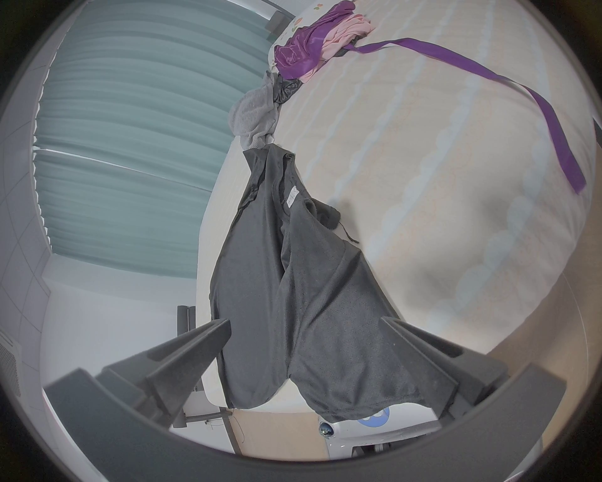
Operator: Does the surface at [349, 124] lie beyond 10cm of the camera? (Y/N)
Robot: Y
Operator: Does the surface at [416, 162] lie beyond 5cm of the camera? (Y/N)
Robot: Y
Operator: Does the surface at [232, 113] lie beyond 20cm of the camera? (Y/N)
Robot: Y
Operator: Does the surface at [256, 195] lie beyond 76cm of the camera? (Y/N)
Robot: N
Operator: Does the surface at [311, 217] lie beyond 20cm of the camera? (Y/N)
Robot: N
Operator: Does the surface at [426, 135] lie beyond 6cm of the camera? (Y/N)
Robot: Y
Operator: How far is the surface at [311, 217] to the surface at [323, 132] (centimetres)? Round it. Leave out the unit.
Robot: 18
